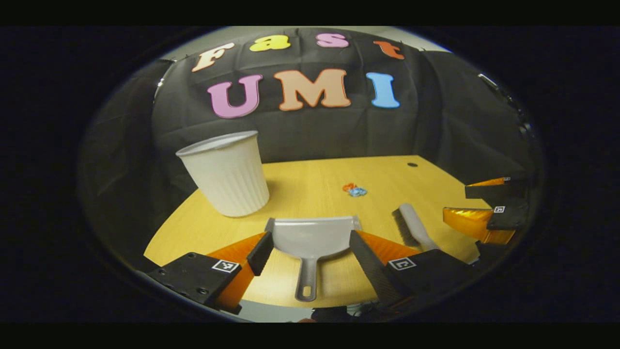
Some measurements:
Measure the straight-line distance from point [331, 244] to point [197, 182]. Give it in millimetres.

332 mm

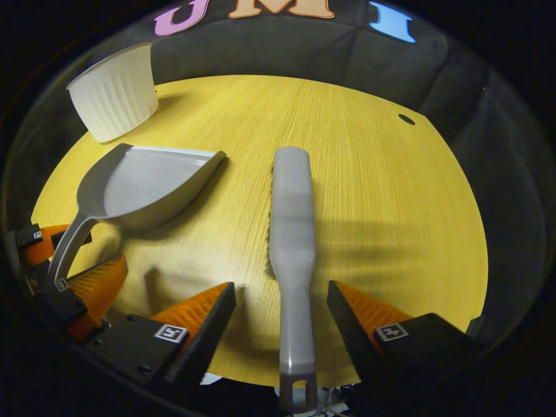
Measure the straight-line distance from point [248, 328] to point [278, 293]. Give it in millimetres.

46 mm

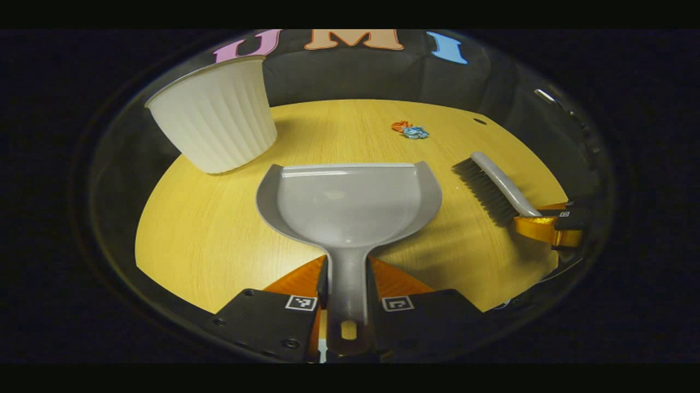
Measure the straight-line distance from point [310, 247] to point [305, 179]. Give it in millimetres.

91 mm

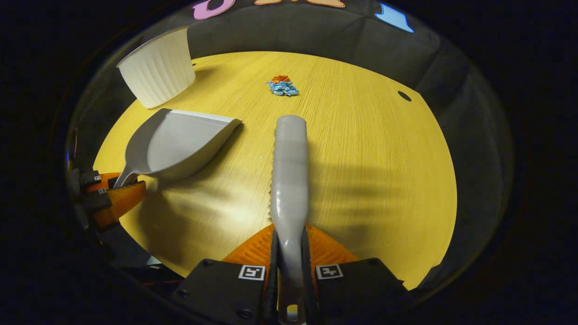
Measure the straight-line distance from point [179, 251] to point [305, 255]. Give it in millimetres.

175 mm

